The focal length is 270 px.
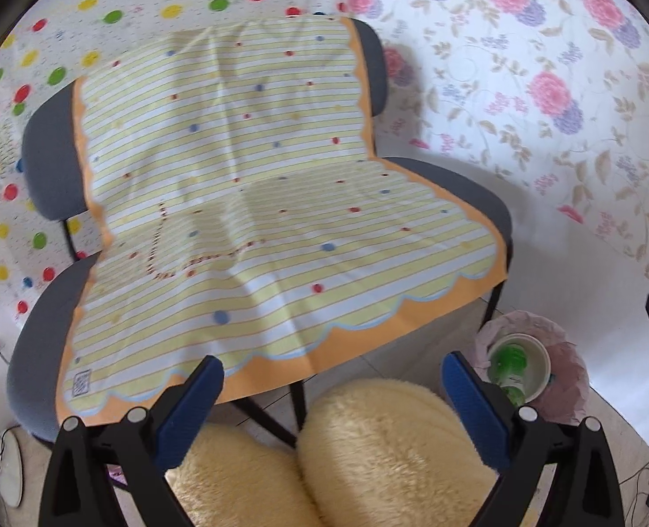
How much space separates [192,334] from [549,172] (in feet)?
2.49

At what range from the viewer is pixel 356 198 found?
400mm

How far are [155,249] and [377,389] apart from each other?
0.34m

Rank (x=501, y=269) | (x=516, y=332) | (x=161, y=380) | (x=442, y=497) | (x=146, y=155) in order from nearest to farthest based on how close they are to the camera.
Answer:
(x=442, y=497) → (x=161, y=380) → (x=501, y=269) → (x=146, y=155) → (x=516, y=332)

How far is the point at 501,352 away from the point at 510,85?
62.3 cm

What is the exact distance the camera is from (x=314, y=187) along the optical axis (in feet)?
1.46

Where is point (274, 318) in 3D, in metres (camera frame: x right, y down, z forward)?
(-0.046, 0.049, 0.241)

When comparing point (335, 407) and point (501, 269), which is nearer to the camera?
point (335, 407)

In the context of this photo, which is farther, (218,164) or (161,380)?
(218,164)

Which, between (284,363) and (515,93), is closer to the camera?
(284,363)

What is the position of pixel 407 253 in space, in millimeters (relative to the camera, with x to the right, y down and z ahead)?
(90, -11, 286)

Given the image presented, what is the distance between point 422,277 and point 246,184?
0.37 metres

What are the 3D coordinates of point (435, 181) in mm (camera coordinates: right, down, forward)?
(188, -142, 424)

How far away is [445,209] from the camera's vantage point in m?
0.35

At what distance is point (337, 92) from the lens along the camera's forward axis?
1.560 feet

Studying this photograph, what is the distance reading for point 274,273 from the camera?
26.6cm

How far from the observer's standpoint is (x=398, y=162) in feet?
1.68

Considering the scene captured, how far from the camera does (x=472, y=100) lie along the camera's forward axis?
1.799ft

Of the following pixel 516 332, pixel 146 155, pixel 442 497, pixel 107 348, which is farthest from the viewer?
pixel 516 332

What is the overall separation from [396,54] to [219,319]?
0.87m

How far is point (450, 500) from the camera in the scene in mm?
121

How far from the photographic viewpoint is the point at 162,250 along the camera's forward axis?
33.0 centimetres

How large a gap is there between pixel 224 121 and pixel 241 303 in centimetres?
34.8
